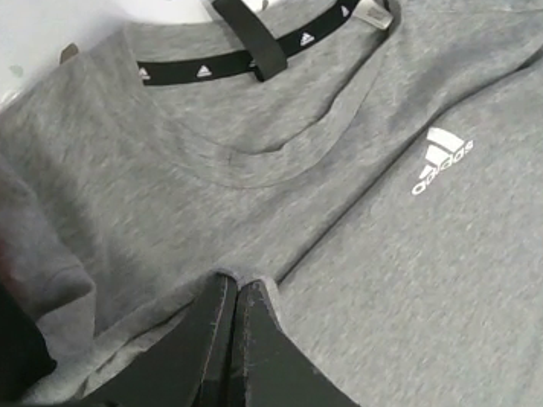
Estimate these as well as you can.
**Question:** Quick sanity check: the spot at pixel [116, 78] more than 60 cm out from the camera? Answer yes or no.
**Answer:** no

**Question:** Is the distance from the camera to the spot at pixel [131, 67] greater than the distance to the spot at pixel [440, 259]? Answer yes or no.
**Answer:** no

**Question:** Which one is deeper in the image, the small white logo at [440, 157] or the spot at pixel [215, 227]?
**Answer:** the small white logo at [440, 157]

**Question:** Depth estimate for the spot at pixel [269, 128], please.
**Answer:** ~32.3 cm

